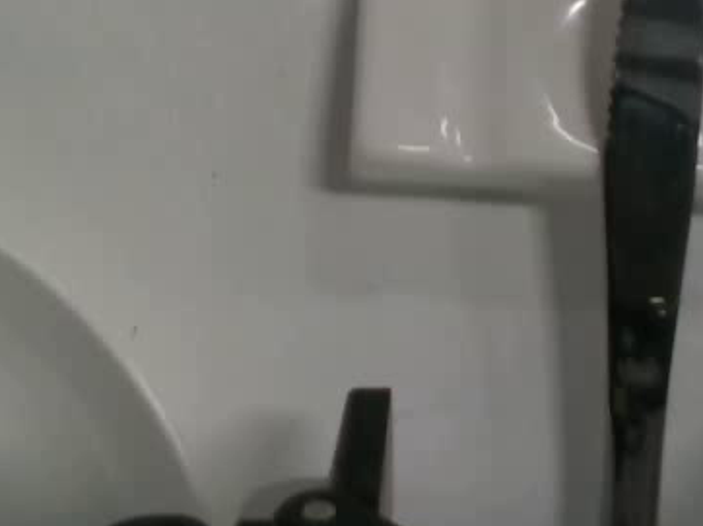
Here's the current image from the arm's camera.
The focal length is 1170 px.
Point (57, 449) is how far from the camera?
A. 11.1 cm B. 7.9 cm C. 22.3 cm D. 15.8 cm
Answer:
C. 22.3 cm
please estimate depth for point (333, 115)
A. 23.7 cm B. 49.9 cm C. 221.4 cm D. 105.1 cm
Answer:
A. 23.7 cm
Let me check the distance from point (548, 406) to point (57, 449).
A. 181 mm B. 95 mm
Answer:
B. 95 mm
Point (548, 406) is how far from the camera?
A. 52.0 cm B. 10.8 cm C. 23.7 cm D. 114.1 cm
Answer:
C. 23.7 cm
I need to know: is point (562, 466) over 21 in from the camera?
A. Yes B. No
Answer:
B. No
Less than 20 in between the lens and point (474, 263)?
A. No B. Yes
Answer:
B. Yes
